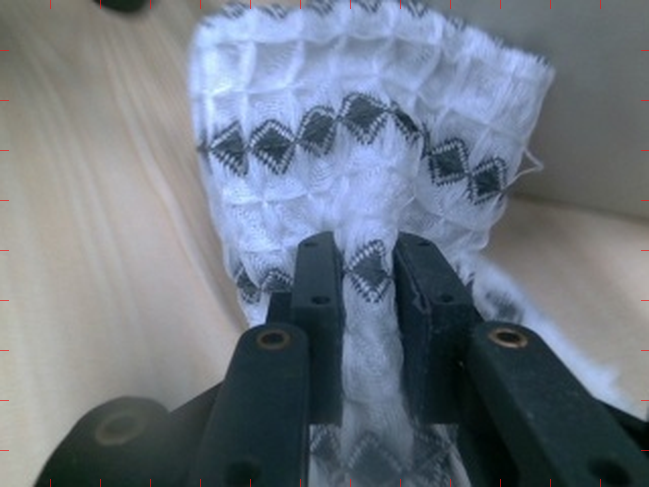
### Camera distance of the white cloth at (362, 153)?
8.5cm

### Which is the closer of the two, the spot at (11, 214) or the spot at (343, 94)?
the spot at (343, 94)

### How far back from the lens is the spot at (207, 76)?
8.4cm

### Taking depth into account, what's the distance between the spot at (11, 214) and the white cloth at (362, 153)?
13.2cm

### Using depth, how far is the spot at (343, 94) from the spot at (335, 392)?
5.4cm

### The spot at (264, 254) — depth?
9.2cm

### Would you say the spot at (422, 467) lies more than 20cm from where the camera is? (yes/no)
no

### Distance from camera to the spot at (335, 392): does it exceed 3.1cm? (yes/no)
yes

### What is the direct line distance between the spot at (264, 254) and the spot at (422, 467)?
5.1cm

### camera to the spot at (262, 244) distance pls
9.1cm

